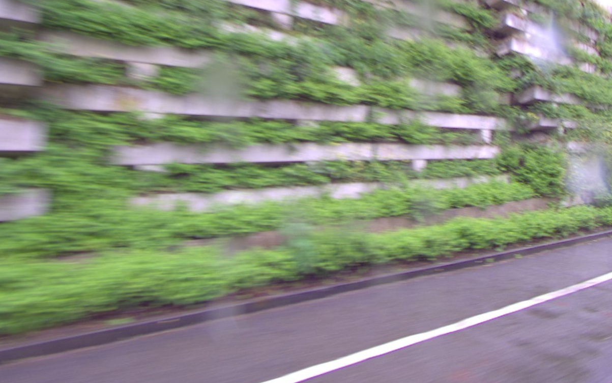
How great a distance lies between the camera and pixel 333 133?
785cm

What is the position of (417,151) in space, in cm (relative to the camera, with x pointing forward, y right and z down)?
(887, 199, -68)

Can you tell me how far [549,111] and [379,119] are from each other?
4984 mm

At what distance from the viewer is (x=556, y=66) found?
38.8 ft

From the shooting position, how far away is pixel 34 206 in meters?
4.68

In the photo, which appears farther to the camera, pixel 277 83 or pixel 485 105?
pixel 485 105

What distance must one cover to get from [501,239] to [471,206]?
1.12m

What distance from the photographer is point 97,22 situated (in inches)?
224

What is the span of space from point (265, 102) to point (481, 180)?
485cm

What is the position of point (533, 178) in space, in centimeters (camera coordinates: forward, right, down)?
(1034, 482, -26)

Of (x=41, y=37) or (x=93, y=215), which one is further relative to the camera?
(x=41, y=37)

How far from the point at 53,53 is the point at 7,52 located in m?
0.86

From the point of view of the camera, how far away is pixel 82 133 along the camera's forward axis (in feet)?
17.9

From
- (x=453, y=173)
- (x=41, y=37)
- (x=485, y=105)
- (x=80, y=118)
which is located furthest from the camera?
(x=485, y=105)

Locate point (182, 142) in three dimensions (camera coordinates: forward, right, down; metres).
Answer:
(6.10, -1.45, -0.56)

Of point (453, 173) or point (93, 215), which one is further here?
point (453, 173)

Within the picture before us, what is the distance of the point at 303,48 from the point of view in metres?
7.30

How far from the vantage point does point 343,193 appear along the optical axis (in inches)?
287

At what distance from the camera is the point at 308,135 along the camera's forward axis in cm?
720

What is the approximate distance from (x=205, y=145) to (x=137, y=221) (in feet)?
4.79

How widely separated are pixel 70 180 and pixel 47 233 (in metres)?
0.51

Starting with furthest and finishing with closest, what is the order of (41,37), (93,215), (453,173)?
(453,173)
(41,37)
(93,215)

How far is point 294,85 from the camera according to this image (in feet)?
22.3
